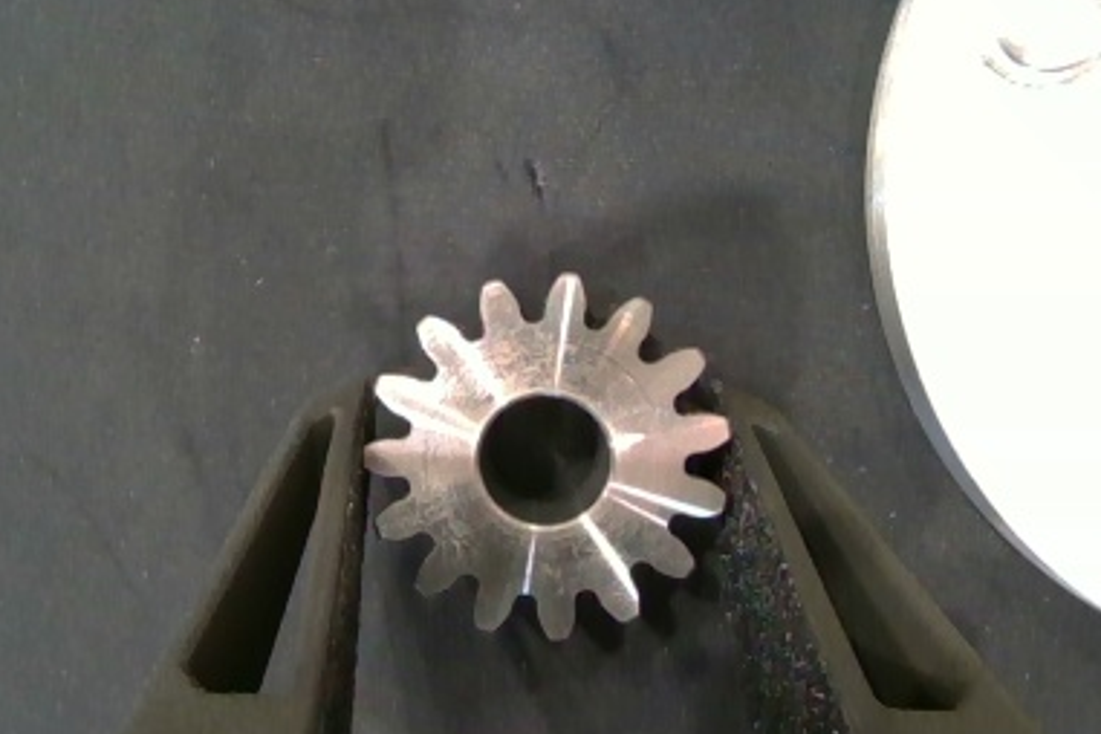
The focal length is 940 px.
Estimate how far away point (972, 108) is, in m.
0.115
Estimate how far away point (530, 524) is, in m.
0.116
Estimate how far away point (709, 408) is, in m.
0.126
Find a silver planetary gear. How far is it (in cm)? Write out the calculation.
Location: (550, 446)
Endpoints: (529, 593), (570, 275)
Span in pixels = √((570 - 529)² + (593 - 275)²) = 321 px
True span ≈ 3.9 cm
Depth = focal length · true span / span in pixels = 940 · 3.9 / 321 = 11.4 cm
